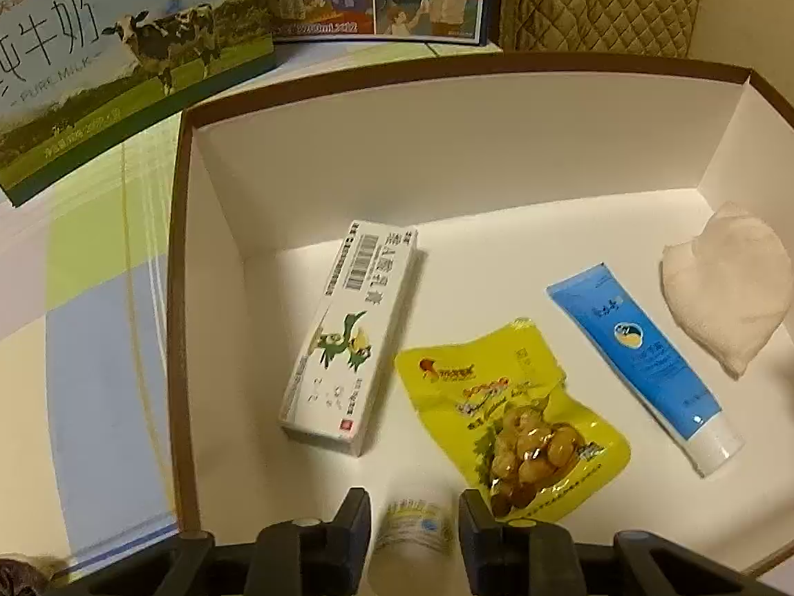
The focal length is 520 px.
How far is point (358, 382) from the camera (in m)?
0.238
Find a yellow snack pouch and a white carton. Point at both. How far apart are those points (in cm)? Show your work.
Yellow snack pouch: at (490, 398), depth: about 25.5 cm
White carton: at (345, 357), depth: about 24.4 cm
Offset across the image: about 7.3 cm
Depth offset = 25.5 - 24.4 = 1.1 cm
Total distance = sqrt(offset across the image^2 + depth offset^2) = sqrt(7.3^2 + 1.1^2) = 7.4 cm
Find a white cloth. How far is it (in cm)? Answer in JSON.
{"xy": [728, 279], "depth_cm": 25.9}
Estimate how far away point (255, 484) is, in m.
0.199
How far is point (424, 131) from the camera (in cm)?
25.1
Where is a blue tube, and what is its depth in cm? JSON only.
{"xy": [617, 326], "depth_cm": 27.8}
